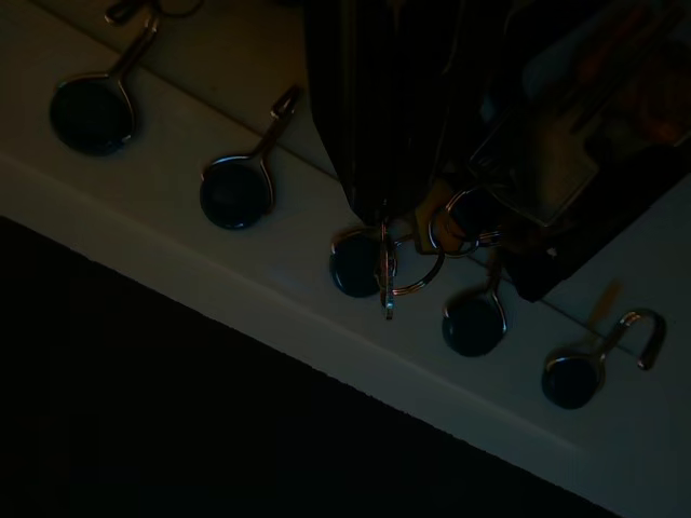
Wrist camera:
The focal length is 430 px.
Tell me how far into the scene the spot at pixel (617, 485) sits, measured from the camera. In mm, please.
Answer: 175 mm.
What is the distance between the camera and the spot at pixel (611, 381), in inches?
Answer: 6.5 in.
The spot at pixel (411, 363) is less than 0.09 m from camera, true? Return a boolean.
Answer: False
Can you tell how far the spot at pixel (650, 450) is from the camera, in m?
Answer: 0.174 m.
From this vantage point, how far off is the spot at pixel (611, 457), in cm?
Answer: 17.2 cm.
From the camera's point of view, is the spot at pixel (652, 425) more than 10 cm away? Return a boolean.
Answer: True
